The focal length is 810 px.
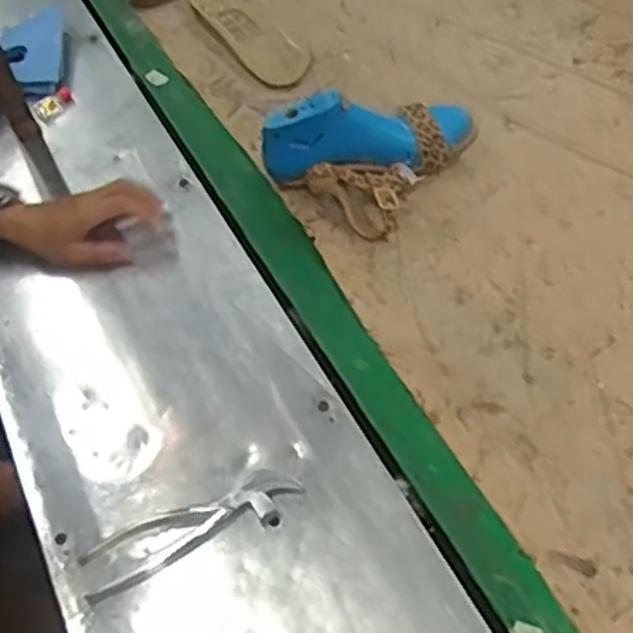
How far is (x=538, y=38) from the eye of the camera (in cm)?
106.3

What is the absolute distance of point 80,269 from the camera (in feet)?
2.899

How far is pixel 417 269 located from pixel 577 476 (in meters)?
0.259

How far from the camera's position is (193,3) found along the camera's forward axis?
1.139 metres

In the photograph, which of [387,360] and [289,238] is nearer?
[387,360]

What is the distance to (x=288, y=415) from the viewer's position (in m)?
0.765

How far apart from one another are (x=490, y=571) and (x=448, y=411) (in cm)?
14.6

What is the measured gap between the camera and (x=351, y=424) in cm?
76.4

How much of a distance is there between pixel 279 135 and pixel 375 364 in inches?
10.76

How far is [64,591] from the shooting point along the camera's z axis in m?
0.696

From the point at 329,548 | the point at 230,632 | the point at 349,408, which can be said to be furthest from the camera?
the point at 230,632

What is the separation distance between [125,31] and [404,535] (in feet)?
2.687

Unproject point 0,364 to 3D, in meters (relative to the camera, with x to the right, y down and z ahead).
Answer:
(-0.330, 0.050, 0.834)

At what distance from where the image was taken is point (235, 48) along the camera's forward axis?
107.5 cm

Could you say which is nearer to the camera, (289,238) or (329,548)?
(329,548)

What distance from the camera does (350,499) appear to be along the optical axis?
723mm

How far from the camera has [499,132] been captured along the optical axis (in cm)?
97.0

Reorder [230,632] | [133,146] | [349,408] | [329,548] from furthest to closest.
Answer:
[133,146] > [230,632] > [349,408] > [329,548]

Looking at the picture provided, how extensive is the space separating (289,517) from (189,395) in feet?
0.534

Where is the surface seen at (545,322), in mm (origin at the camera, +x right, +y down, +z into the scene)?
(225, 4, 821)

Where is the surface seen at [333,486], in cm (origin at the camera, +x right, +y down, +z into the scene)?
(1.4, 14.8, 73.0)

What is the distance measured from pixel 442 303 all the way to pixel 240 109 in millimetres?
390

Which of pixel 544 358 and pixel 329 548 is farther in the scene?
pixel 544 358
